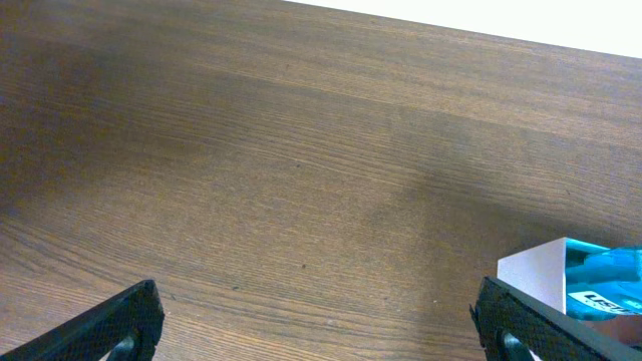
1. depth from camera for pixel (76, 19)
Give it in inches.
18.0
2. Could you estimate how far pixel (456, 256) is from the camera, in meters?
0.320
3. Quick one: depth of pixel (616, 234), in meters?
0.331
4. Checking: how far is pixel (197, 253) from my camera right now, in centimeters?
31.9
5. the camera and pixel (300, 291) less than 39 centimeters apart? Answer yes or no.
yes
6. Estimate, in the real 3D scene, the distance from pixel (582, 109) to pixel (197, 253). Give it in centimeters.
47.7
